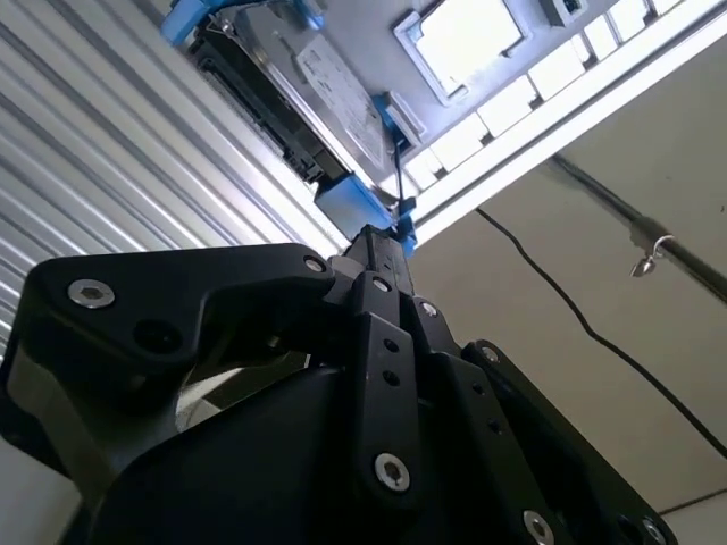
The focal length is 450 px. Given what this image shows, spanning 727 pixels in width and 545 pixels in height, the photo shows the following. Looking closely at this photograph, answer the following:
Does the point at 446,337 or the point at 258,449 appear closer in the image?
the point at 258,449

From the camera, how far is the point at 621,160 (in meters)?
1.175

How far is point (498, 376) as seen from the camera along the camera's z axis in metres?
0.108

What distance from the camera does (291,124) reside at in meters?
0.160

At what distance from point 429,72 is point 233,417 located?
0.261 metres

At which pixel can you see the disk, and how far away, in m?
(329, 91), 0.198 m

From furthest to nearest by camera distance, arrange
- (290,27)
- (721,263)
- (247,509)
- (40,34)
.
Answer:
(721,263) → (40,34) → (290,27) → (247,509)

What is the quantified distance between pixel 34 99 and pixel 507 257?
48.26 inches

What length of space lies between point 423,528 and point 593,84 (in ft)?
1.042

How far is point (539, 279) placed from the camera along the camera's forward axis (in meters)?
1.384

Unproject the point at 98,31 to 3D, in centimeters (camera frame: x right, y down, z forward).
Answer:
(-16.5, -15.0, 27.9)

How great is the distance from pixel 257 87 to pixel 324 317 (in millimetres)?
89

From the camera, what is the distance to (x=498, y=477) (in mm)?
72

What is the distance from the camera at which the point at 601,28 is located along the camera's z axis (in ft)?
0.918

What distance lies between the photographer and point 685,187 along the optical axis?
47.97 inches

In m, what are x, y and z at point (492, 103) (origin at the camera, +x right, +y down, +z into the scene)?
(0.089, -0.112, 0.303)

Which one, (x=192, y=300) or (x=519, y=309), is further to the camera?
(x=519, y=309)

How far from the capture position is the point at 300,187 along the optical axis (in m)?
0.336
